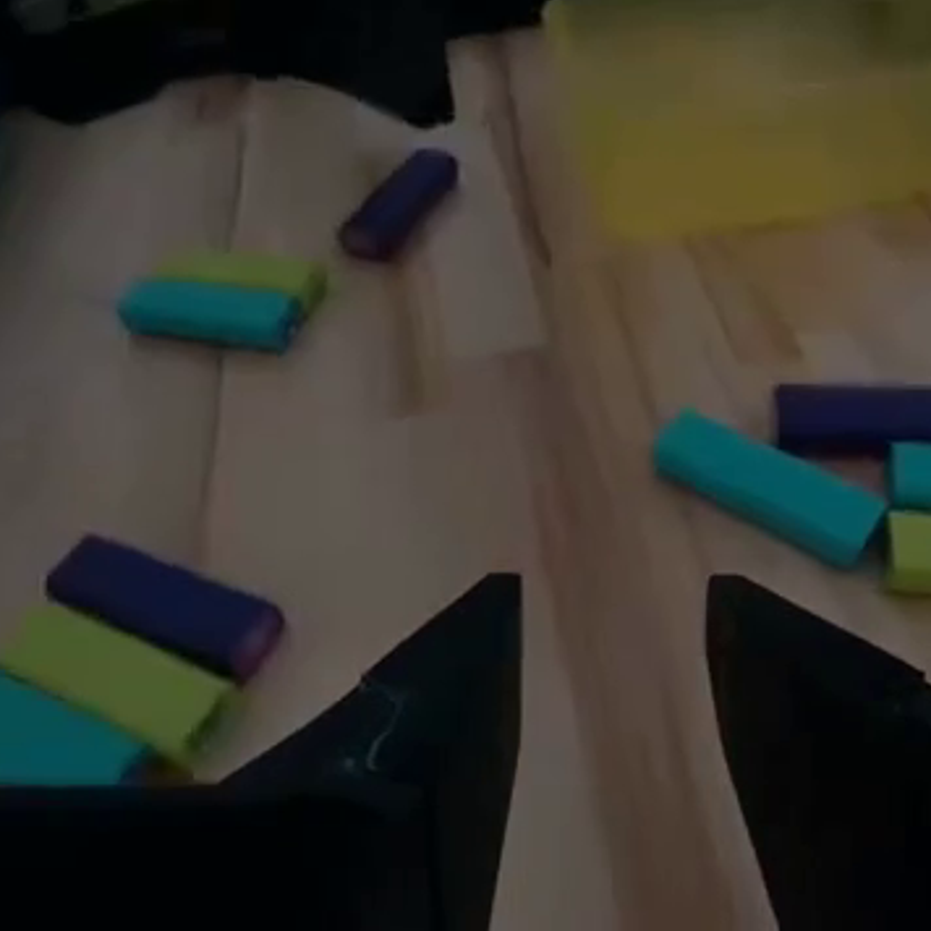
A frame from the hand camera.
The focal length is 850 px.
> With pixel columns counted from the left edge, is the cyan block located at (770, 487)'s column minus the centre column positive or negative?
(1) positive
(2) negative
(1)
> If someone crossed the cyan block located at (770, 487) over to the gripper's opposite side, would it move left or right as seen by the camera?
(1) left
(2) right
(1)
